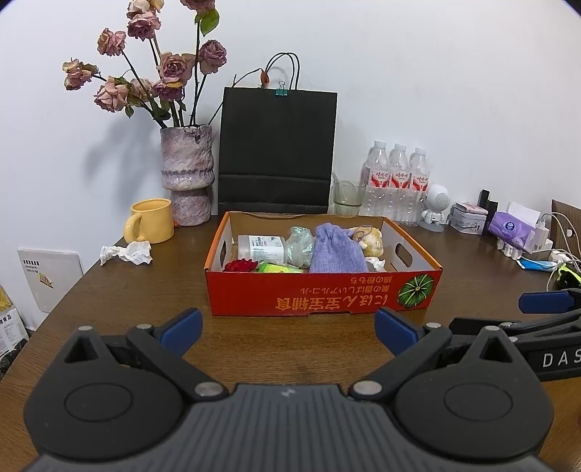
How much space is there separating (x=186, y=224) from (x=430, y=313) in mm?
559

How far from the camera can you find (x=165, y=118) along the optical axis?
19.96 inches

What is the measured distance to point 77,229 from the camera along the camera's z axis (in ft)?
2.376

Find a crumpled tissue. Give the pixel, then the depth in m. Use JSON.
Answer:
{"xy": [127, 253], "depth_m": 0.459}

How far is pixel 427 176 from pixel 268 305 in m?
0.590

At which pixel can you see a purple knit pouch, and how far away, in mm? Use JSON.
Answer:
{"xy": [336, 250], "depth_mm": 440}

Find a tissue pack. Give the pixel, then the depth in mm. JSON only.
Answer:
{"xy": [512, 228], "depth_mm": 563}

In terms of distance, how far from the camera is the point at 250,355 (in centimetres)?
29.0

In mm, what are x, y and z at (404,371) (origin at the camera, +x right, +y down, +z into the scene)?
(32, 36, 66)

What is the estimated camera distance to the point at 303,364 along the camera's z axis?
11.14 inches

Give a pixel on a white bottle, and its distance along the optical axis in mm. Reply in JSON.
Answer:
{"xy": [261, 247], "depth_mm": 448}

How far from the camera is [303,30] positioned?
0.545 metres

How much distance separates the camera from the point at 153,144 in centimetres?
64.7

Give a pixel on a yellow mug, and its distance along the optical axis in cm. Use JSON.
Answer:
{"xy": [149, 225], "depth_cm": 51.4}

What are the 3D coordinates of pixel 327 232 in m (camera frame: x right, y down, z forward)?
(0.064, -0.019, 0.463)

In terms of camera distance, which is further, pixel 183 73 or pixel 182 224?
pixel 182 224

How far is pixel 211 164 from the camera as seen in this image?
61.2cm

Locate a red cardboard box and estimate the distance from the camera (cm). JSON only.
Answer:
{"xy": [320, 296], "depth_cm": 34.4}

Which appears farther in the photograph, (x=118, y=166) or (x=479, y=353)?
(x=118, y=166)

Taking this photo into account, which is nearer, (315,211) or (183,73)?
(183,73)

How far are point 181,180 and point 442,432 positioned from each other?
626 mm

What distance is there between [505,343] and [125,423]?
0.114 meters

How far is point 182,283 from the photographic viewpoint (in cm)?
41.3
